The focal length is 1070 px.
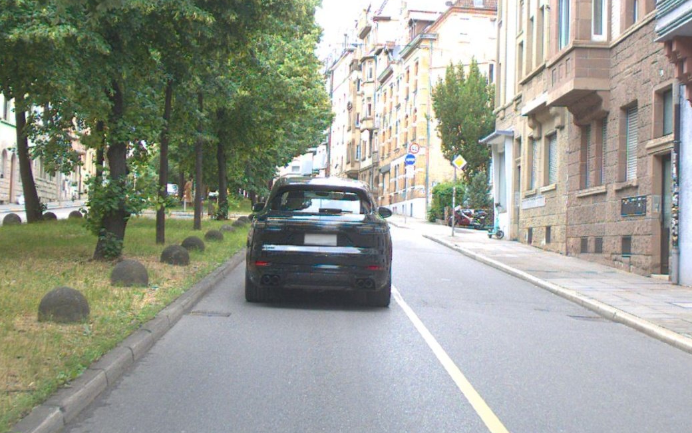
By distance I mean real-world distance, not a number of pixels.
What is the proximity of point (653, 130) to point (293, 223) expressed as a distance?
35.8ft

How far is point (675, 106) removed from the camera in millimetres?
20472

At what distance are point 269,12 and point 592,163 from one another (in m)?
12.2

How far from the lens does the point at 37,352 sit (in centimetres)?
818

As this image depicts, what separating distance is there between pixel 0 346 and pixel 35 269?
720cm

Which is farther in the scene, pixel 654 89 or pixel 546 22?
pixel 546 22

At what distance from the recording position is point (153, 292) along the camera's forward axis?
13853 millimetres

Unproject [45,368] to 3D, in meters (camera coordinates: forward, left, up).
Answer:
(7.83, 2.18, -1.05)

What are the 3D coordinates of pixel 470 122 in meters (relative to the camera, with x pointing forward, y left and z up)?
(59.47, -6.87, 4.97)

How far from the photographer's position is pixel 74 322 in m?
10.2

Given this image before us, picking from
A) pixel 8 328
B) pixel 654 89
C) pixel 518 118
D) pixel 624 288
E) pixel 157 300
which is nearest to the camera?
pixel 8 328

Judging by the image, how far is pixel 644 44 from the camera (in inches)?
887

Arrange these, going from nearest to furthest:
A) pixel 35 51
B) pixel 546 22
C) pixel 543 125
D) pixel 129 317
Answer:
pixel 129 317 → pixel 35 51 → pixel 546 22 → pixel 543 125

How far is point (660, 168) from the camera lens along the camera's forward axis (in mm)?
21663

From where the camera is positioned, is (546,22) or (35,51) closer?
(35,51)

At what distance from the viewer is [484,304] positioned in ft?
52.7

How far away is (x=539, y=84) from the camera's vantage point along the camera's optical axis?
31.0 meters

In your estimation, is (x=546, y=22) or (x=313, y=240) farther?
(x=546, y=22)

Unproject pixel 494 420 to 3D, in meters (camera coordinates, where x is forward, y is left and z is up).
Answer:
(7.42, -1.02, -1.33)

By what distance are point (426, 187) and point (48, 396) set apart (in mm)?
66106

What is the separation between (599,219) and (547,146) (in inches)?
268

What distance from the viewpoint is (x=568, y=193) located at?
29.2 metres

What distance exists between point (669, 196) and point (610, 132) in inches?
149
